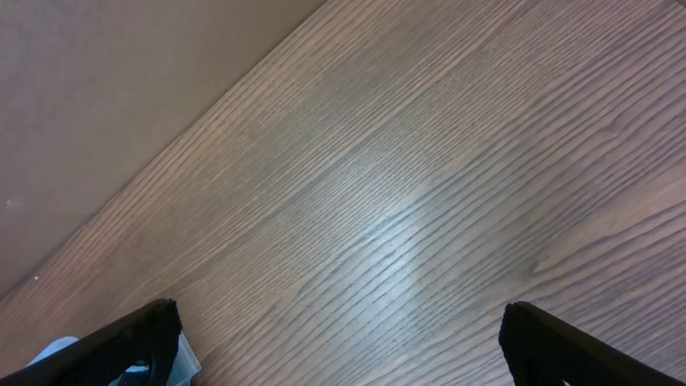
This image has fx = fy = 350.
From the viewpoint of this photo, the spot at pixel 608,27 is 33.8 cm away.
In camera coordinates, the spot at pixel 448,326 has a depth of 34.7 cm.
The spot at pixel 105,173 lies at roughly 44.9 cm from the camera.
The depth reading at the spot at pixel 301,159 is 41.2 cm.
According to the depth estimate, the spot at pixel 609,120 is 32.9 cm from the camera.
